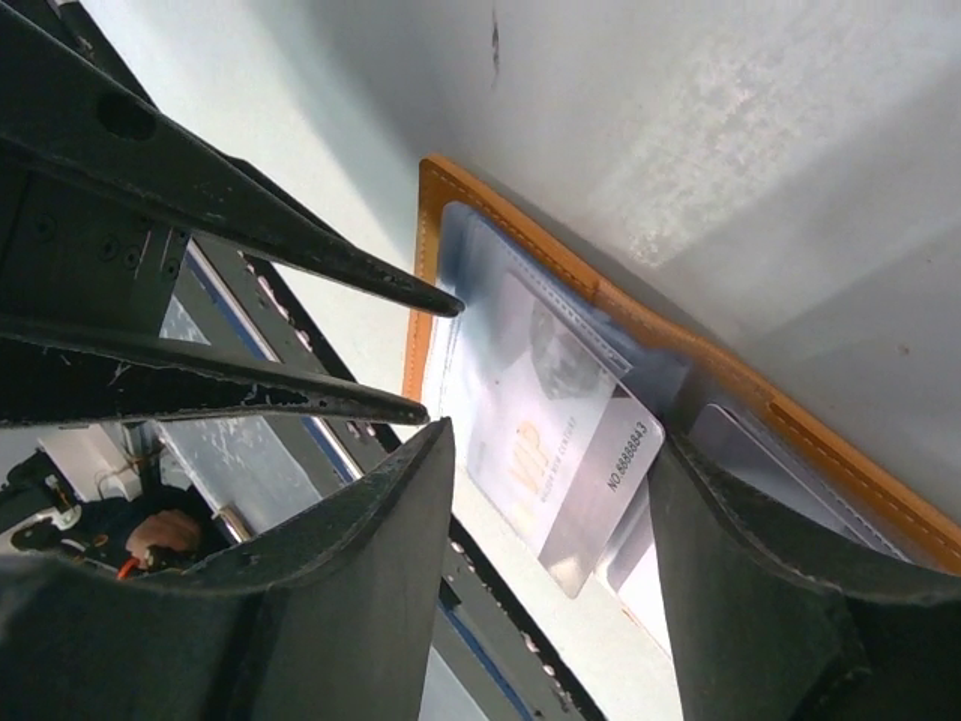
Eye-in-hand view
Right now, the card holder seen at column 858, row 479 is 6.5 centimeters from the gripper tips.
